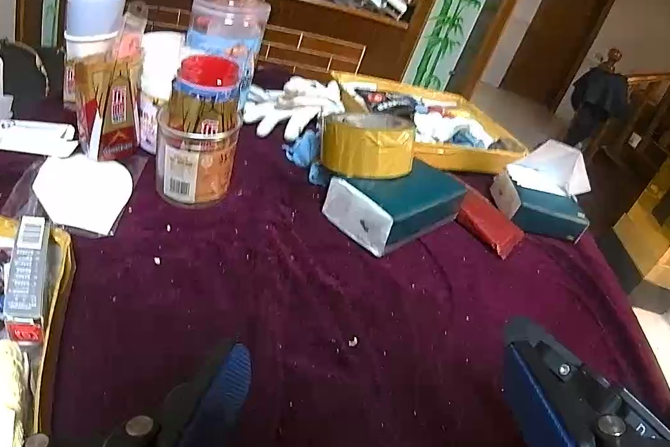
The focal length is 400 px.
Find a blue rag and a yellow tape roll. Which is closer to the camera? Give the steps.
Blue rag: pixel (309, 149), depth ≈ 46.1 cm
Yellow tape roll: pixel (368, 146), depth ≈ 38.7 cm
Depths: 38.7 < 46.1
Closer to the camera: yellow tape roll
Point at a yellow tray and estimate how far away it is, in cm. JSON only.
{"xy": [63, 271], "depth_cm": 22.1}
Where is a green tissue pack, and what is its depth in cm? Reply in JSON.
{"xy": [398, 205], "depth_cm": 38.1}
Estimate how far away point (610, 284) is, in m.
0.533
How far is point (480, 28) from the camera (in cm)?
119.2
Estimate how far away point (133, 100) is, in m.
0.338
